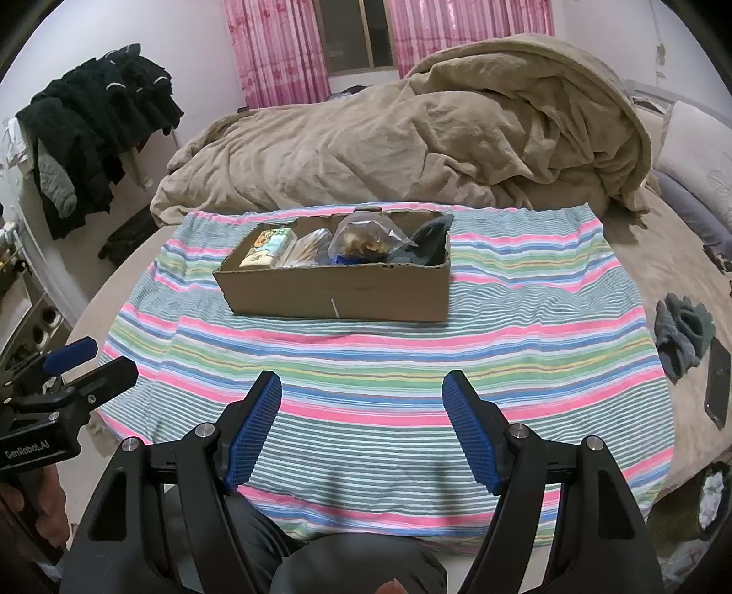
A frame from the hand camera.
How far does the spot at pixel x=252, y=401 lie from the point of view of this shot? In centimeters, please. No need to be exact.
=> Looks like 9 centimeters.
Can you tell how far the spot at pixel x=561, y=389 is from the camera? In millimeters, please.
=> 214 millimeters or so.
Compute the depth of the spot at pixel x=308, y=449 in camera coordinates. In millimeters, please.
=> Around 201 millimeters.
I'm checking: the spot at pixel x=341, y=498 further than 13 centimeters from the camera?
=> Yes.
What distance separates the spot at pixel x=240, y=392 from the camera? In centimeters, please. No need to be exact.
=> 24 centimeters from the camera.
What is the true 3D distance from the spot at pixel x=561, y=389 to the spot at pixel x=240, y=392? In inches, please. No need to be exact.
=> I'd say 12 inches.
